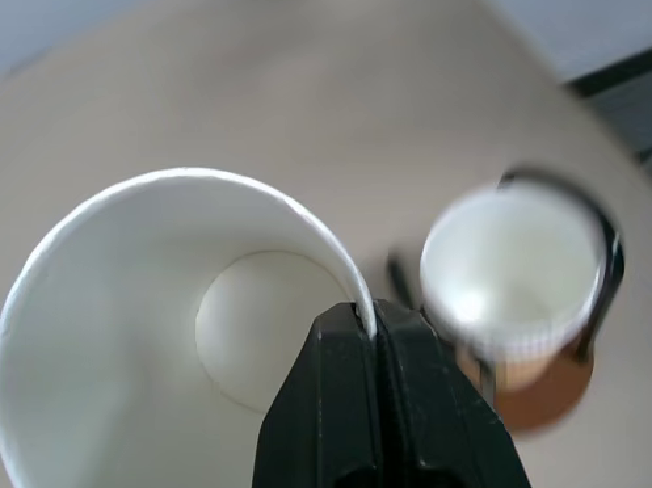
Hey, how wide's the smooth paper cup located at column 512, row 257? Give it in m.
About 0.077 meters

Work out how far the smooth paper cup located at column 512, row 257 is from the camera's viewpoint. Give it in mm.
About 247 millimeters

